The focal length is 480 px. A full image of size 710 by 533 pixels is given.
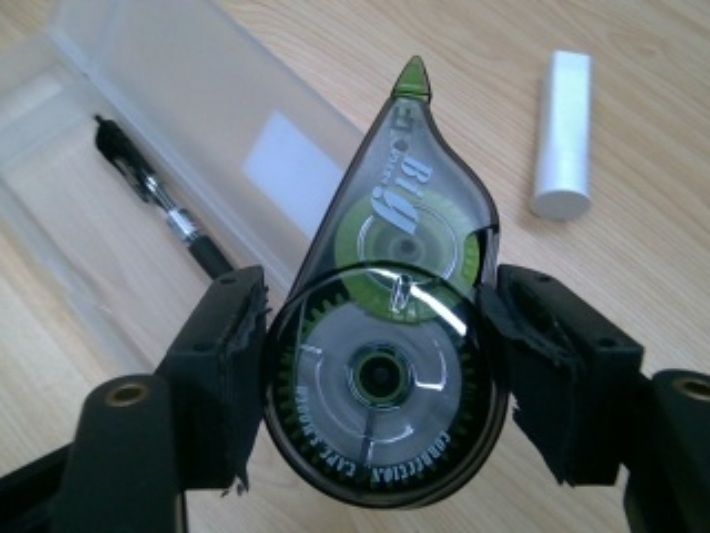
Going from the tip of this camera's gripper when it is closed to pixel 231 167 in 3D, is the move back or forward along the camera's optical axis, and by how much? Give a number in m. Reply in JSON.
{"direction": "forward", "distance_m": 0.103}

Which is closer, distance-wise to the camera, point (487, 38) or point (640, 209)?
point (640, 209)

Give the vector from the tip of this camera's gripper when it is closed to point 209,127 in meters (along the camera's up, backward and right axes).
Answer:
(0.070, -0.105, -0.071)

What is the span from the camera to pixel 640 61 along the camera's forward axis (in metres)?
0.282

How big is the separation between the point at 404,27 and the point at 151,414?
0.915 feet

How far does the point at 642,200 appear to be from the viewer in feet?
0.823

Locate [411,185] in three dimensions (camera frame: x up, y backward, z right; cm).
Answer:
(1.6, -9.5, 1.1)

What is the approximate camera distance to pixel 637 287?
23.5cm

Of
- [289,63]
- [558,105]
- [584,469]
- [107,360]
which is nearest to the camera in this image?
[584,469]

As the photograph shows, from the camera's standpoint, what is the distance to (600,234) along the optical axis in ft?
0.799

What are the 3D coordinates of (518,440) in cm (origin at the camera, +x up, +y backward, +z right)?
(-7.5, -20.9, 7.0)

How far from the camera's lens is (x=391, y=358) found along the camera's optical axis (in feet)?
0.283

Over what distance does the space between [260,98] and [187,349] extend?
0.506 feet

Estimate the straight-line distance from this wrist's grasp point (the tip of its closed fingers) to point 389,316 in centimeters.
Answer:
2.5

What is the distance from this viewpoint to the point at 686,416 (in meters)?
0.062

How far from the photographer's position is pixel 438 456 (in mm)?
84

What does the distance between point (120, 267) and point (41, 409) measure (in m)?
0.070

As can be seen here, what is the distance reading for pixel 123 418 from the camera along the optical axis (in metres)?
0.061

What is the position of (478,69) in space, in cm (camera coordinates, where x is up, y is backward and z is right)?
(11.1, -27.5, 7.0)

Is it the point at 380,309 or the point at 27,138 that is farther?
the point at 27,138

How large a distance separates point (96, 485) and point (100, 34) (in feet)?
0.847

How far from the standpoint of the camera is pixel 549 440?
0.077 meters

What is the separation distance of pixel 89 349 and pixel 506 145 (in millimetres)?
230

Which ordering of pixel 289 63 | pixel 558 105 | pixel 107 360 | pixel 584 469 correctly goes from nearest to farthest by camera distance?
pixel 584 469
pixel 107 360
pixel 558 105
pixel 289 63

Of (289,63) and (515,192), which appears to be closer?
(515,192)

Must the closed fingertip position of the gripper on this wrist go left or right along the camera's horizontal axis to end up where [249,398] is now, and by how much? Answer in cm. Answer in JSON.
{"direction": "left", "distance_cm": 2.3}

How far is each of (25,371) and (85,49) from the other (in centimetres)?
16.7
